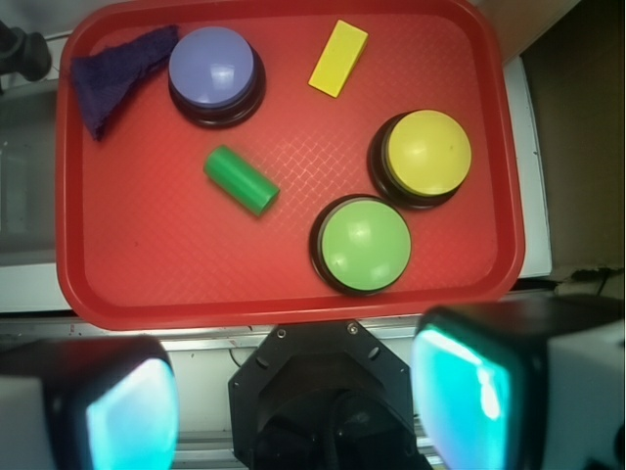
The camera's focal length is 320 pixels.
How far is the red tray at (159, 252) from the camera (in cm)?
28.9
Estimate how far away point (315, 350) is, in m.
0.27
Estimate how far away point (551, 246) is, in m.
0.30
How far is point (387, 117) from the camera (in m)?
0.29
